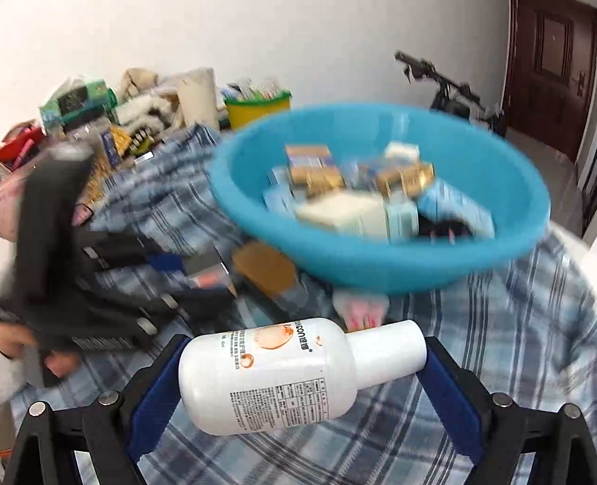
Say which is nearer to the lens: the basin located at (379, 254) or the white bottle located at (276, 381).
white bottle

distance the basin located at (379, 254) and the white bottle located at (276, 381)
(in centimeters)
9.1

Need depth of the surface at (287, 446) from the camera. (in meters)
0.155

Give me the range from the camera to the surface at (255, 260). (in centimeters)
27.2

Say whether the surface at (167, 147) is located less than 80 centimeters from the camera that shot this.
Yes.

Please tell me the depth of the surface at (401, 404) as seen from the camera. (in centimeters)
17.0

